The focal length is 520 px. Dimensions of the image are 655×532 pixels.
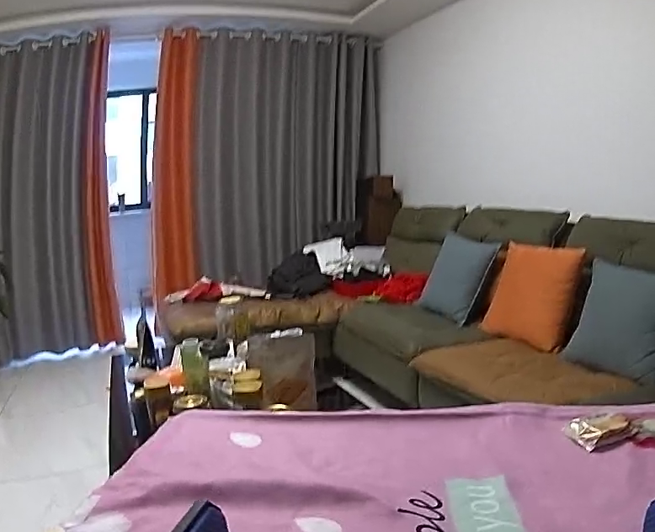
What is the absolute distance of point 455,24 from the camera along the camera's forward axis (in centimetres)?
325.5

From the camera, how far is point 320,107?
409.4cm

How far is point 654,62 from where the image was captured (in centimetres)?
182.9

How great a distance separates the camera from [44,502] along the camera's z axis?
1597 mm

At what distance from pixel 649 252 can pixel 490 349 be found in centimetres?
71.1

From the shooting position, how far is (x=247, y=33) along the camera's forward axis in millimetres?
3825

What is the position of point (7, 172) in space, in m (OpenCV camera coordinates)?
(-2.411, -0.791, 3.286)

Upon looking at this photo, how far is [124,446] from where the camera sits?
1.161 meters

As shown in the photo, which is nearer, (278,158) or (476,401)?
(476,401)

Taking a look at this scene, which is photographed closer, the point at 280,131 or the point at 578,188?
the point at 578,188

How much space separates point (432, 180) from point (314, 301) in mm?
1374

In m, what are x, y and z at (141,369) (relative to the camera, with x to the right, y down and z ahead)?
(-0.595, 0.299, 1.534)

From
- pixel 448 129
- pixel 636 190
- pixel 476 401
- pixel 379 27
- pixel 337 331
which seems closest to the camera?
pixel 476 401

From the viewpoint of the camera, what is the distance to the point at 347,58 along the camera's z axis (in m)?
4.137

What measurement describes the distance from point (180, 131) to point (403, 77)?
1748mm

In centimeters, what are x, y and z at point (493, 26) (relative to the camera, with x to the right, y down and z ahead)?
(94.1, -153.4, 287.5)

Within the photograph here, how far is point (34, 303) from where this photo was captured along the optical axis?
3422 millimetres

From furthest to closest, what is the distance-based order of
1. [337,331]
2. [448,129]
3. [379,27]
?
[379,27], [448,129], [337,331]

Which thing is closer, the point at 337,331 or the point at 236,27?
the point at 337,331

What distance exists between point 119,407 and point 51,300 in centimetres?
252.7

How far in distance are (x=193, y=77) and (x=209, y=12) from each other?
20.49 inches

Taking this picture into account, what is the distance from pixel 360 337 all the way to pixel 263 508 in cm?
204.3

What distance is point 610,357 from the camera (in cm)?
150.0
